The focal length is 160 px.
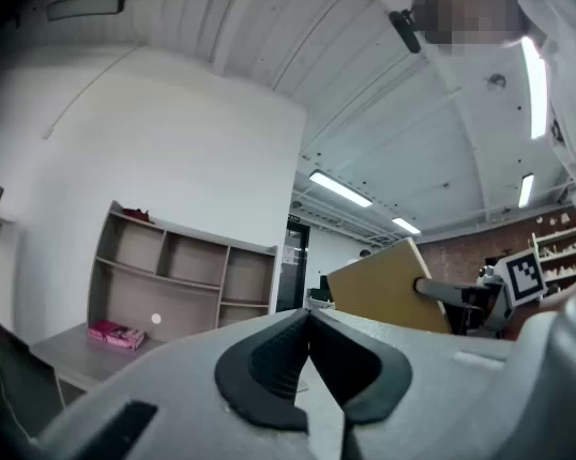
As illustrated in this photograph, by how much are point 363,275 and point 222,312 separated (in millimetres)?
826

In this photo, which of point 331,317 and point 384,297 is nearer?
point 331,317

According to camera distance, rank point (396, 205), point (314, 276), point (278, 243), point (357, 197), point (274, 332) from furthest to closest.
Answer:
point (314, 276)
point (396, 205)
point (357, 197)
point (278, 243)
point (274, 332)

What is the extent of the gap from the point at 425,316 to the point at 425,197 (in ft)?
11.907

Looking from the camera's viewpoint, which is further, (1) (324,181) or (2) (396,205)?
(2) (396,205)

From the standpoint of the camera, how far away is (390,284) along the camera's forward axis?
22.1 centimetres

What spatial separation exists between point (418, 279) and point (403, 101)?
2030mm

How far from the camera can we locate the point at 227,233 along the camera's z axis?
0.934m

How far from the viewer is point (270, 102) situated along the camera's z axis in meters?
1.336

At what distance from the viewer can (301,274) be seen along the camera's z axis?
4139 mm

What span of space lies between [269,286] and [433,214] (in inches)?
172.35

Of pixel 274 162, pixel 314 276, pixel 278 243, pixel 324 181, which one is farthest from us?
pixel 314 276

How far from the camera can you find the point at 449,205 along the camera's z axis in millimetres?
2595

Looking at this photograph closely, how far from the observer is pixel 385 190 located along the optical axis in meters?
2.735

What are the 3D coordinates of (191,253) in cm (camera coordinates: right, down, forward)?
(-52.6, 12.2, 81.9)

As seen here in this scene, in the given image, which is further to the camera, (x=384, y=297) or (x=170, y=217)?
(x=170, y=217)

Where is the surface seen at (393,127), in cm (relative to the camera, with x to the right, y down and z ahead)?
(125.1, -127.1, 153.2)

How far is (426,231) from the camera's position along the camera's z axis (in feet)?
13.060

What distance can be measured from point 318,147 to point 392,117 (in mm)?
1044

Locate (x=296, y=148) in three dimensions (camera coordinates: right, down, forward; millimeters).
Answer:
(60, -725, 1341)

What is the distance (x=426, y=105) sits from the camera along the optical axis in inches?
43.63

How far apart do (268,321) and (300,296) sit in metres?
4.185

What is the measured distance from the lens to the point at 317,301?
3475mm
